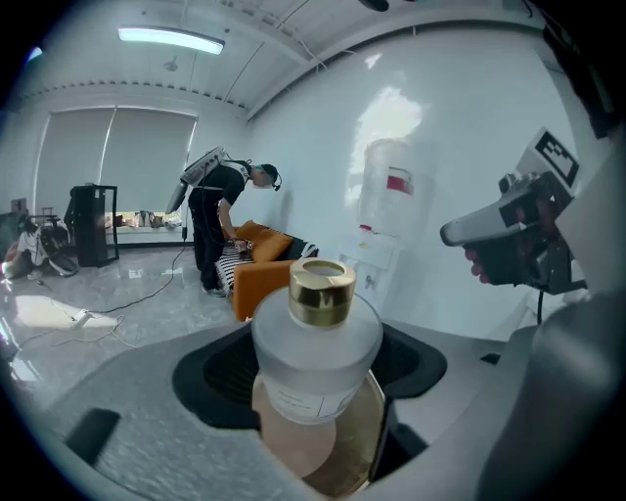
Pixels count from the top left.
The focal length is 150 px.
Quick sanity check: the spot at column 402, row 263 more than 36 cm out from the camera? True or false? True
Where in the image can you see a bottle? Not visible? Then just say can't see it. column 316, row 351
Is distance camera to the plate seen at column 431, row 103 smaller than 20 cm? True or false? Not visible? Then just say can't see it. can't see it
